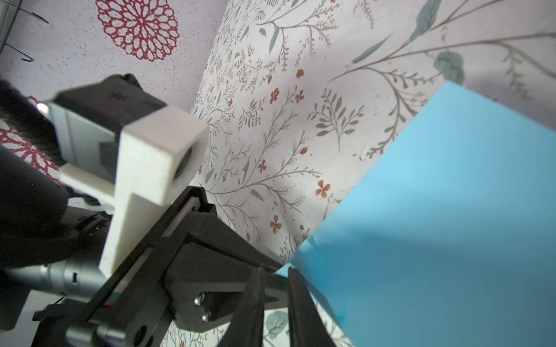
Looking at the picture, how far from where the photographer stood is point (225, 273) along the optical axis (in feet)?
0.359

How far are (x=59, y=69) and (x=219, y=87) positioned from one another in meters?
0.380

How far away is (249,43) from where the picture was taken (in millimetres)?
326

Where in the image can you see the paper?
(436, 225)

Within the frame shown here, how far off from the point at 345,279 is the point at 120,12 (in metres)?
0.682

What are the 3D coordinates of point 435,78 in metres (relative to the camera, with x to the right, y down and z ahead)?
(0.085, -0.045, 0.104)

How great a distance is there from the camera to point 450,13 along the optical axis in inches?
4.16

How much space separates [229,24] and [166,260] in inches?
19.46

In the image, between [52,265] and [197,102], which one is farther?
[197,102]

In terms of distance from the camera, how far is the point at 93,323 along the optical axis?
0.086 metres

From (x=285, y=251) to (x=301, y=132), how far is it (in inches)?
3.76

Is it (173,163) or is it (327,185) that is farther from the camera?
(327,185)

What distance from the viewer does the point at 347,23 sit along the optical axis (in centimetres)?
16.3

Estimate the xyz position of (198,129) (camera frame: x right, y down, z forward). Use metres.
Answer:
(-0.035, -0.016, 0.086)

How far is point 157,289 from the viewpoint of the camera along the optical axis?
9.9cm

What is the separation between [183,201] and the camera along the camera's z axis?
15.1cm

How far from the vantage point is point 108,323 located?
0.084 metres
